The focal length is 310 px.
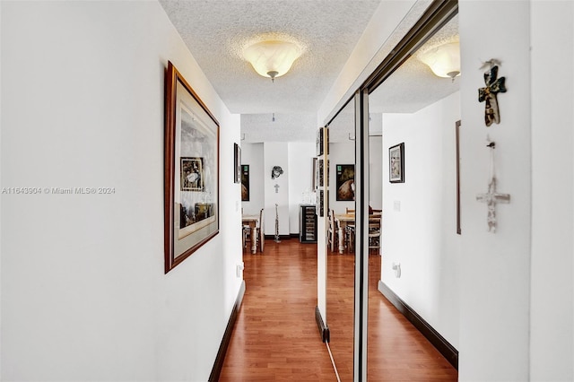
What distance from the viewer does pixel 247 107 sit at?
304cm

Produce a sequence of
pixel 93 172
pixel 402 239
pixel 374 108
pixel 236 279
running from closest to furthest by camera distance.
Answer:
pixel 93 172 < pixel 402 239 < pixel 374 108 < pixel 236 279

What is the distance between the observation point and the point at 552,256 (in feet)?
1.63

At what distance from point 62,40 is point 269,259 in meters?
5.30

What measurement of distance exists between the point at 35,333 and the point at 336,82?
215 cm

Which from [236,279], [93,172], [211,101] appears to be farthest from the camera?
[236,279]

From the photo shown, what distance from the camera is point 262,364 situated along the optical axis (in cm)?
244

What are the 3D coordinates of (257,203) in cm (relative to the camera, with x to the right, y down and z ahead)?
(-75, 31, 787)

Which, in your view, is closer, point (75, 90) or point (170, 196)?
point (75, 90)

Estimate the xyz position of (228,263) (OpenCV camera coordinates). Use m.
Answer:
(-0.57, 0.70, 2.97)

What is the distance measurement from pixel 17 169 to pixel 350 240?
178 cm

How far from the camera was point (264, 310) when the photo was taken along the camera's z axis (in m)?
3.43

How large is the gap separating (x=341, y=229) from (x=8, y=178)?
6.13 ft

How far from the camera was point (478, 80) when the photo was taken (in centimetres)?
69

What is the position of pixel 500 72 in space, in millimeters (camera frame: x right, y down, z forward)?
(430, -239, 613)

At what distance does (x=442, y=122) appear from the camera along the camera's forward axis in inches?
35.7

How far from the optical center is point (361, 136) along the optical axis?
172 cm

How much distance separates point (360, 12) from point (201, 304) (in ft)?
5.96

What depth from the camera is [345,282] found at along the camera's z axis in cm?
211

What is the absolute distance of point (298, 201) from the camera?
7.86 meters

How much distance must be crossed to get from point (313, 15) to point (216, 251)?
177 cm

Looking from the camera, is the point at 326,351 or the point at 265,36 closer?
the point at 265,36

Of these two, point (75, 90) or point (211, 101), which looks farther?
point (211, 101)
